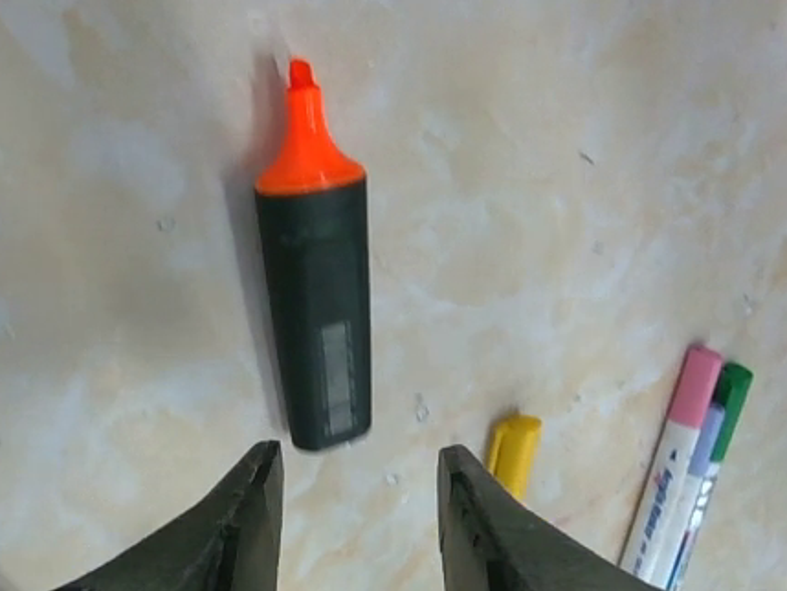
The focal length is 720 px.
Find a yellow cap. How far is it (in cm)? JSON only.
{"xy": [516, 439], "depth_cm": 23.9}
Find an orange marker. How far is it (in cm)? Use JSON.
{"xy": [310, 195], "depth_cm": 16.0}
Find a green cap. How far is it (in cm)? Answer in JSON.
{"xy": [731, 390], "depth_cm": 28.6}
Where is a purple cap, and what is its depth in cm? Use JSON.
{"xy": [699, 463], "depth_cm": 29.5}
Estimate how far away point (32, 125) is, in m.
0.14
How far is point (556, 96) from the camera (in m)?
0.20
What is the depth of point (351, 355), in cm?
18.5
